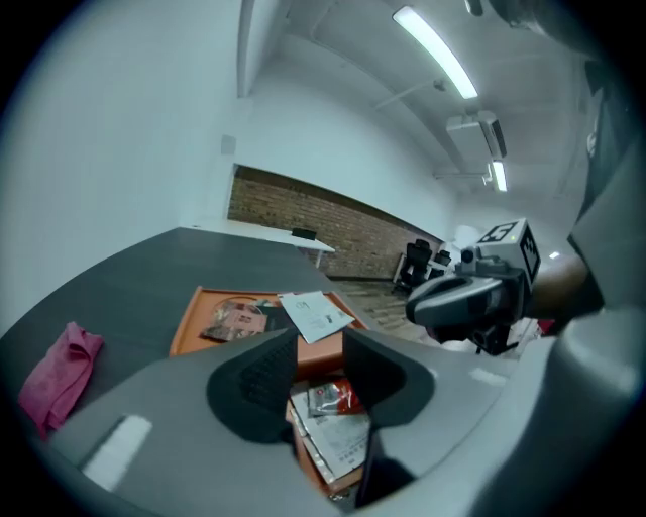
Depth estimate for the brownish packet seen at (233, 317), please. Give it in m. Reply in plain English.
Somewhere near 0.16 m.
What's the range from the camera to the red packet seen at (332, 397) (m)? Reply in plain English.
Its depth is about 0.14 m.
Please give distance of the brownish packet seen at (233, 317) from the red packet seen at (332, 397). Give it in m. Reply in plain English.
About 0.15 m apart.
